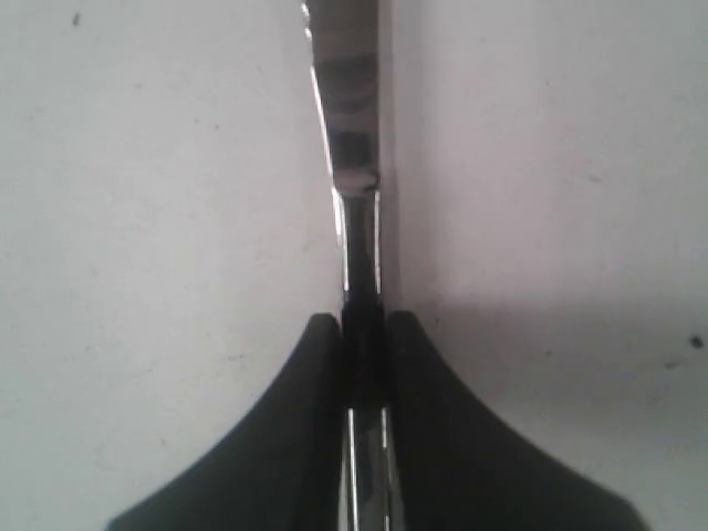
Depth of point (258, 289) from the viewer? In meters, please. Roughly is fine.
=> Looking through the camera, point (258, 289) is about 0.13 m away.
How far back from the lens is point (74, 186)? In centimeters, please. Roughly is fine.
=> From where the picture was taken, point (74, 186) is about 14 cm away.
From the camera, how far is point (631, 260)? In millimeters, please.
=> Along the camera's viewing axis, point (631, 260) is 120 mm out.
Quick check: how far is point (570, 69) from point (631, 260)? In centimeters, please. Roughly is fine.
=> The real-world distance between point (570, 69) and point (631, 260) is approximately 4 cm.
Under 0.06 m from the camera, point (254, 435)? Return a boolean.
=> false
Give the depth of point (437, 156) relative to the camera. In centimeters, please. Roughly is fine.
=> The z-distance from the camera to point (437, 156) is 12 cm.
